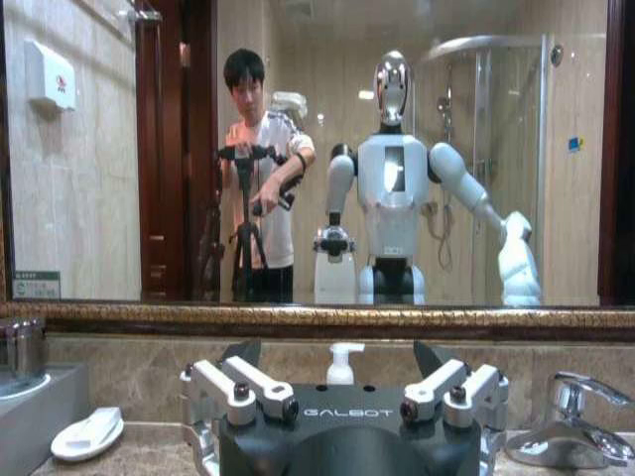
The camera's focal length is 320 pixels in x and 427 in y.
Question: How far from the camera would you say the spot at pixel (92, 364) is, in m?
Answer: ~0.596 meters.

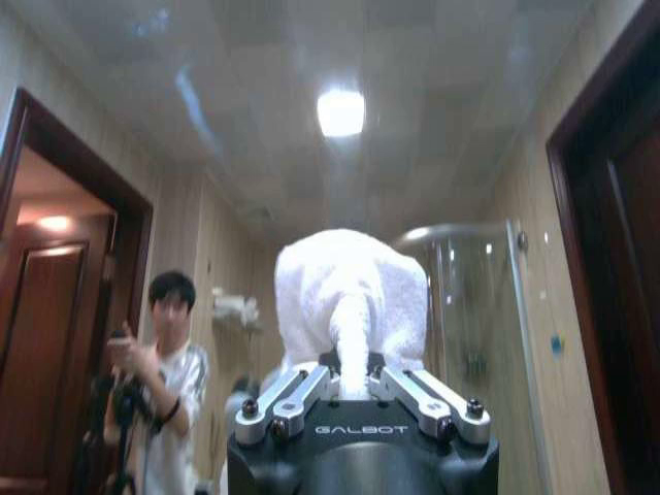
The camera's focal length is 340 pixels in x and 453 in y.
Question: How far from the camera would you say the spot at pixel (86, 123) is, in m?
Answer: ~1.519 meters.

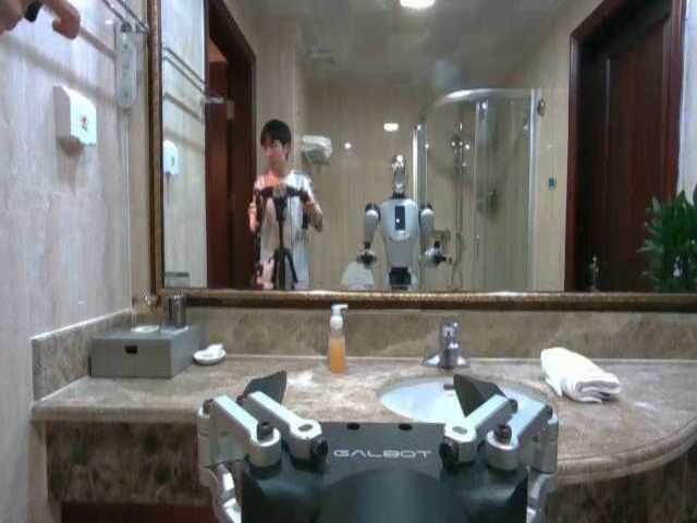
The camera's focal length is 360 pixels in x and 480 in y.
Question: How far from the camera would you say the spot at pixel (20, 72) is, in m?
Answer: ~0.845 meters.

